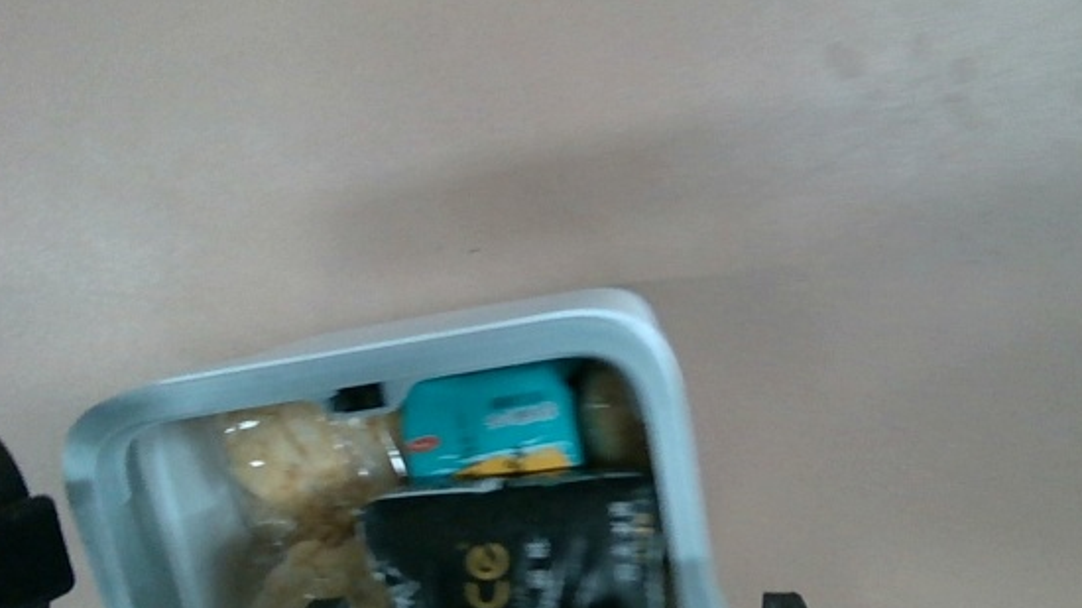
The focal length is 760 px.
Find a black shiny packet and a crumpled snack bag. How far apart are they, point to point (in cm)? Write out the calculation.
Black shiny packet: at (516, 601), depth ≈ 18.9 cm
Crumpled snack bag: at (300, 500), depth ≈ 22.2 cm
Difference in the image plane ≈ 7.0 cm
Depth difference = 22.2 − 18.9 = 3.3 cm
Total distance = √(difference in the image plane² + depth difference²) = √(7.0² + 3.3²) = 7.7 cm
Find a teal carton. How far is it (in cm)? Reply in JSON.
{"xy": [490, 424], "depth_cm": 20.9}
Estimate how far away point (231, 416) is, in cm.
21.9
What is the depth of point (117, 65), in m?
0.290
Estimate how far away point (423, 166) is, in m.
0.291
